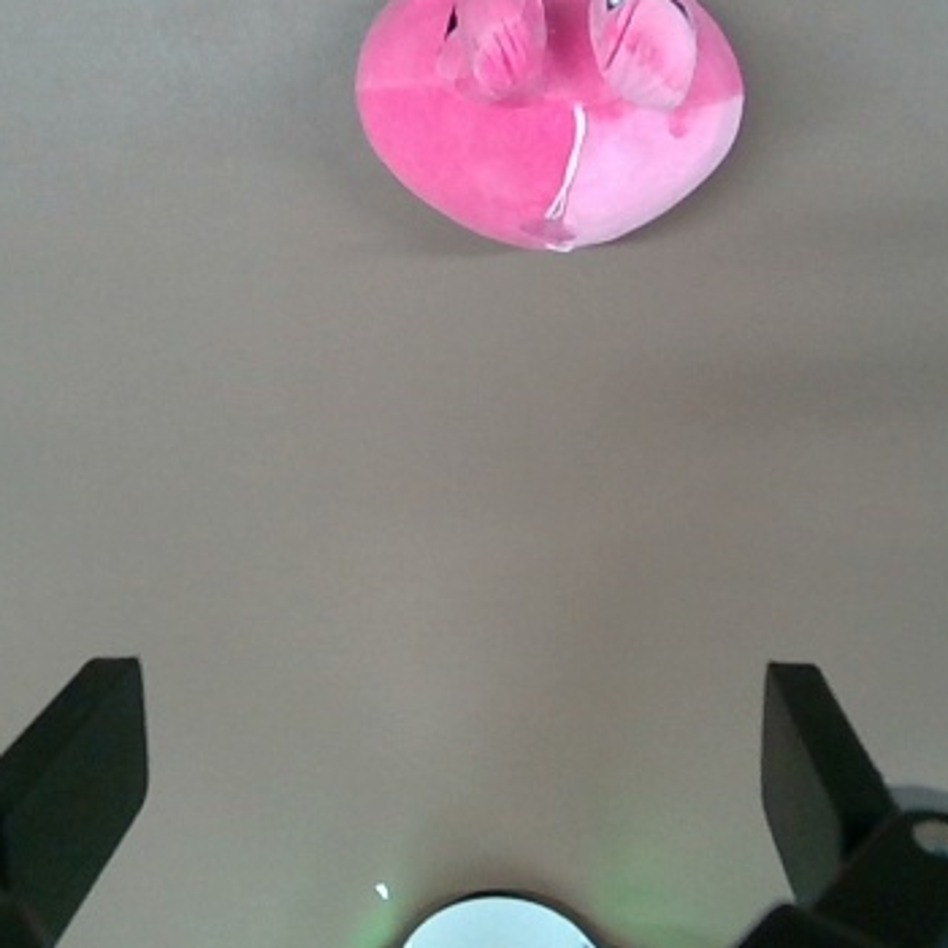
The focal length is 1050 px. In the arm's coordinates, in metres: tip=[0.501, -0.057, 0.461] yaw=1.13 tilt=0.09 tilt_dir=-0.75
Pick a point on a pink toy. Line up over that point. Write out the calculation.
Pink toy: pixel (545, 85)
Going straight down, the gripper lands at: (525, 296)
Offset right in the image: about 0.016 m
Offset up in the image: about 0.114 m
Image right, in the arm's axes = (cos(yaw), sin(yaw)) = (cos(1.13), sin(1.13)) = (0.427, 0.904)
Image up, in the arm's axes = (-sin(yaw), cos(yaw)) = (-0.904, 0.427)
Move = offset right * image right + offset up * image up = 0.016 * (0.427, 0.904) + 0.114 * (-0.904, 0.427) = (-0.096, 0.063) m
Goal = tip + move = (0.501, -0.057) + (-0.096, 0.063) = (0.405, 0.006) m
Length of the move = sqrt((-0.096)^2 + 0.063^2) = 0.115 m
Lined up before the move (within 0.02 m)? 0.115 >= 0.02, so no
